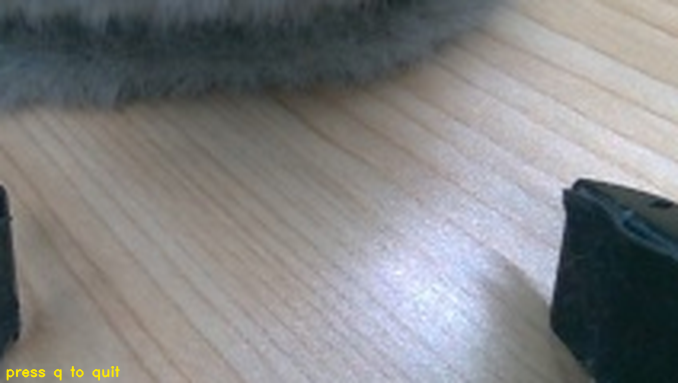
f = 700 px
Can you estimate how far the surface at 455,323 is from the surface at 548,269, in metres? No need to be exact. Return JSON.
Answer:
{"result_m": 0.02}
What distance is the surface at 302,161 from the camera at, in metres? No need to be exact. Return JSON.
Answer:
{"result_m": 0.12}
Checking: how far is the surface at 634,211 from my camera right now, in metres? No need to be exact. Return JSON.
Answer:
{"result_m": 0.08}
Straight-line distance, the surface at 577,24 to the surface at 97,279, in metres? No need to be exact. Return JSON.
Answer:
{"result_m": 0.10}
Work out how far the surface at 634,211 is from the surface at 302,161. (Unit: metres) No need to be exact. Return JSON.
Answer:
{"result_m": 0.05}
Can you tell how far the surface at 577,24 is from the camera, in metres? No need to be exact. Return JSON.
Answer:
{"result_m": 0.14}
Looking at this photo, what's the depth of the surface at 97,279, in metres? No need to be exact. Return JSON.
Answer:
{"result_m": 0.10}
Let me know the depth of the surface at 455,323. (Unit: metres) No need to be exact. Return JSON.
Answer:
{"result_m": 0.11}
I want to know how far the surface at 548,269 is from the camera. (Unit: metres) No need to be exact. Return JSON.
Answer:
{"result_m": 0.11}
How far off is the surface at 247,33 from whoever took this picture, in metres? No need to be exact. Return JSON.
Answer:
{"result_m": 0.12}
